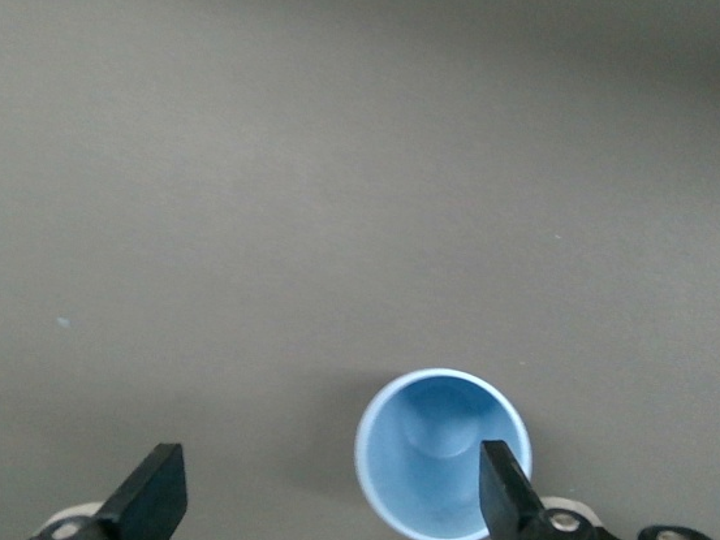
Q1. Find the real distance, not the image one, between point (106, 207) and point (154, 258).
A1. Approx. 5.9 centimeters

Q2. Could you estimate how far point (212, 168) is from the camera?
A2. Approx. 38.5 centimeters

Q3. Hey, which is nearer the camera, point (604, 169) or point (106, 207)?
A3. Point (604, 169)

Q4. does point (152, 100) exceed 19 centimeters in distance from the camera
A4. Yes

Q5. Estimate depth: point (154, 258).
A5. Approx. 38.1 centimeters

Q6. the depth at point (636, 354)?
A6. Approx. 32.1 centimeters

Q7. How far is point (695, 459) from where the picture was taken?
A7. Approx. 30.6 centimeters

